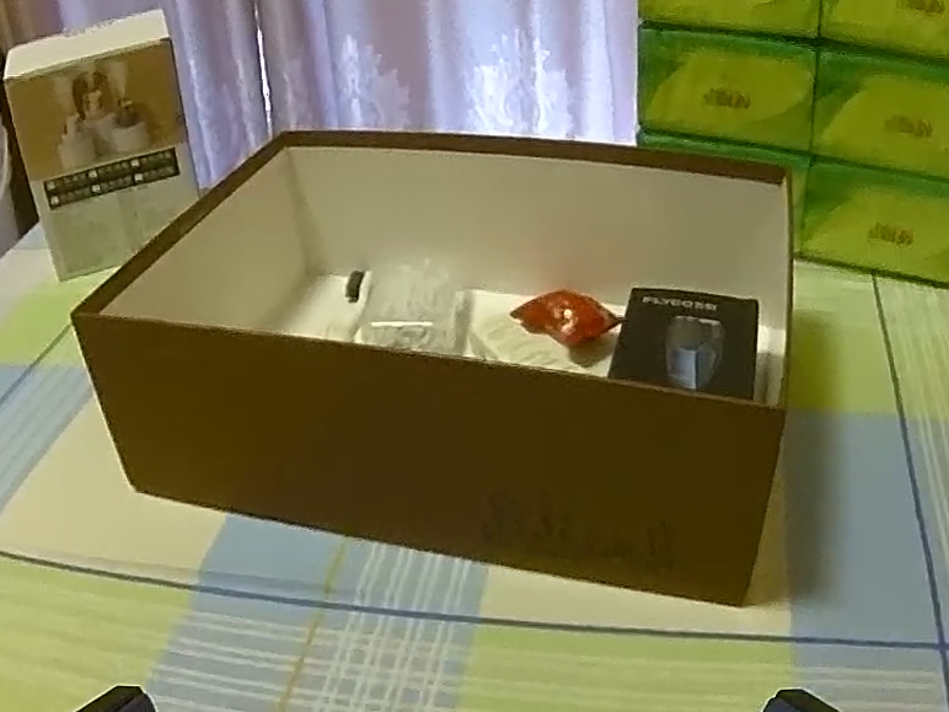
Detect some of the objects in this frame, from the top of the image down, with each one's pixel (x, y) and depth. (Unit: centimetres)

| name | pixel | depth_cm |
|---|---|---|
| green tissue pack | [754, 91] | 58.0 |
| clear plastic package | [421, 306] | 57.8 |
| red plastic packet | [573, 319] | 55.2 |
| small black box | [696, 341] | 49.0 |
| open cardboard box | [220, 364] | 41.2 |

